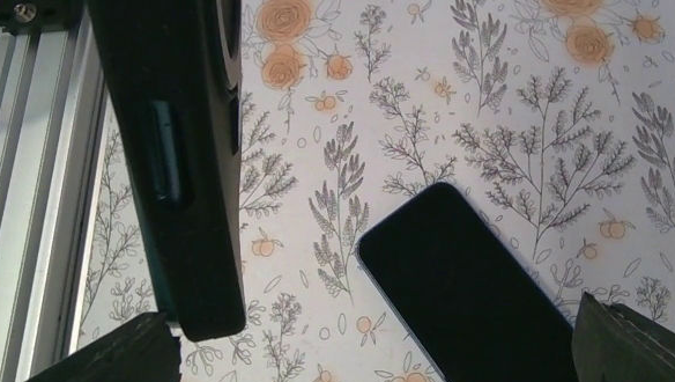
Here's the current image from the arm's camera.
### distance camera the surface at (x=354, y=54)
Its depth is about 0.329 m.

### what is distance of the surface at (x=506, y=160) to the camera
Looks like 0.292 m.

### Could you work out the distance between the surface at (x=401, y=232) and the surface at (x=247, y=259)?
About 0.094 m, straight-line.

